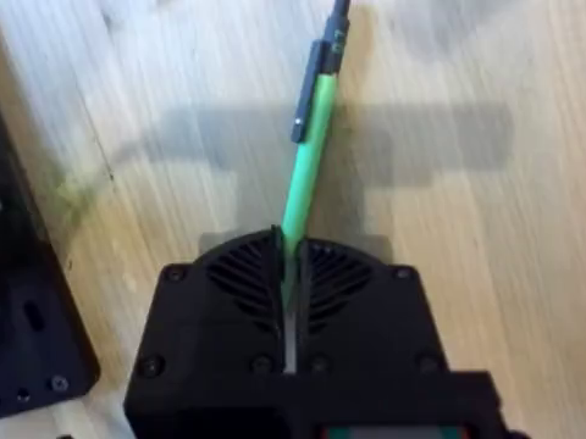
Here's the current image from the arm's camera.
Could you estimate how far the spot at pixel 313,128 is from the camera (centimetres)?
The depth is 19cm.
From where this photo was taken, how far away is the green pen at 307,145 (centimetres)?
The depth is 19cm.
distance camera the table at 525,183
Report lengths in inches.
The camera is 8in from the table at 525,183.
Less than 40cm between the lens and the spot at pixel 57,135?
Yes
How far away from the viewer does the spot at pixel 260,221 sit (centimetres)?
About 21cm from the camera.
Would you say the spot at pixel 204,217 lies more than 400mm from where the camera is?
No
